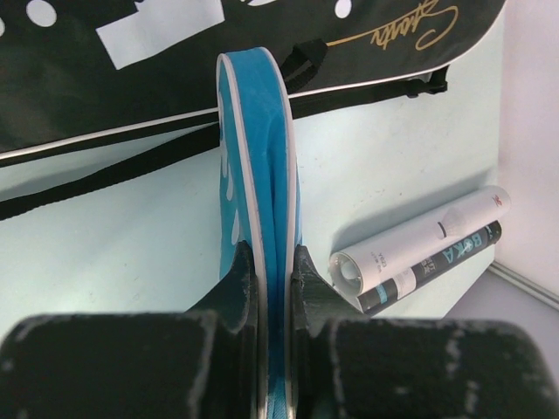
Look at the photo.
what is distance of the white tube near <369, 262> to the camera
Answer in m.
Approx. 0.450 metres.
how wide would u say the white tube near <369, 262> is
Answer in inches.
Approx. 2.3 inches.
